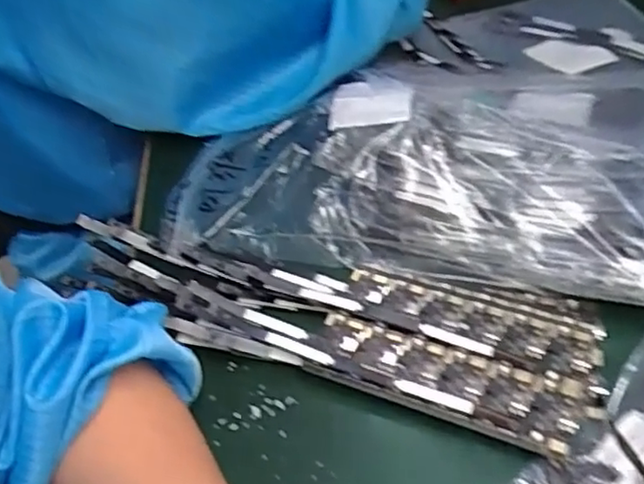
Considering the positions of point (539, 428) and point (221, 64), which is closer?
point (539, 428)

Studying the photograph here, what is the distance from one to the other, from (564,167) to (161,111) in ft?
0.929

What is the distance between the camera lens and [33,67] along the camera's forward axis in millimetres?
468

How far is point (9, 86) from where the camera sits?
0.489 metres

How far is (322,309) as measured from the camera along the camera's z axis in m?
0.368

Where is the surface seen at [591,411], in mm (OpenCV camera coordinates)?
(129, 81, 314)

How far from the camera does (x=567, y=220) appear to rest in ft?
1.200

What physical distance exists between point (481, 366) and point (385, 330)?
5.3 centimetres

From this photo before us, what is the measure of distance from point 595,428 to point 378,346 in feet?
0.364

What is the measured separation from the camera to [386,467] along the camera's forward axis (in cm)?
30.5

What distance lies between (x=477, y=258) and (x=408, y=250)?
1.59 inches

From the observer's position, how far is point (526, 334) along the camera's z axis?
1.125 ft

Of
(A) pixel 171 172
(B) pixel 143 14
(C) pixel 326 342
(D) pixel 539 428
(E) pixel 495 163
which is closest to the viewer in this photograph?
(D) pixel 539 428

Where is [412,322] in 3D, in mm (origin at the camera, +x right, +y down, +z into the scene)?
(48, 43, 351)

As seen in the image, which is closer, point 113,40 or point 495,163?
point 495,163

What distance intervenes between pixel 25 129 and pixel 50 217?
0.101 metres

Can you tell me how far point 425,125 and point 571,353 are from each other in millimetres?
156

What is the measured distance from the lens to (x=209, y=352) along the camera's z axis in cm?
35.9

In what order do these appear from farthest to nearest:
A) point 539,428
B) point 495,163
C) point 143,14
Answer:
point 143,14
point 495,163
point 539,428

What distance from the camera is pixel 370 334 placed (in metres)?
0.352

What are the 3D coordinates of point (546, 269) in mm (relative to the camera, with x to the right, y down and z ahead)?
(122, 15, 357)

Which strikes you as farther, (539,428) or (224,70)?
(224,70)

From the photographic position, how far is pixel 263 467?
0.313 m
